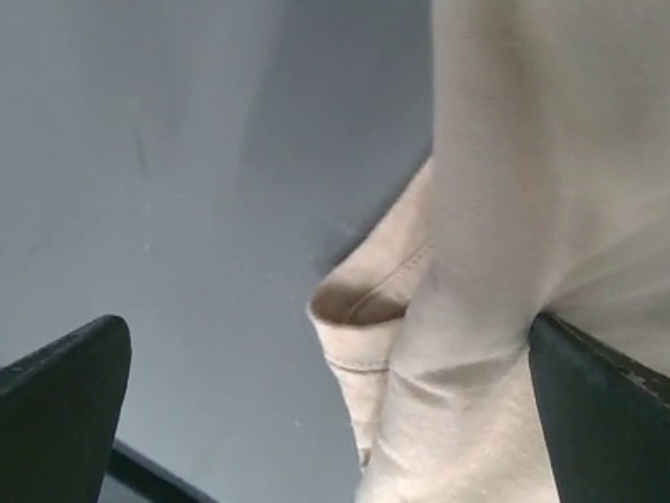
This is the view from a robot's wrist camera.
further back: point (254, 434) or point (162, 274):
Point (254, 434)
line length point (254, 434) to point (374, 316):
0.101 m
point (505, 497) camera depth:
0.169 m
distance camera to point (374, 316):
0.176 m
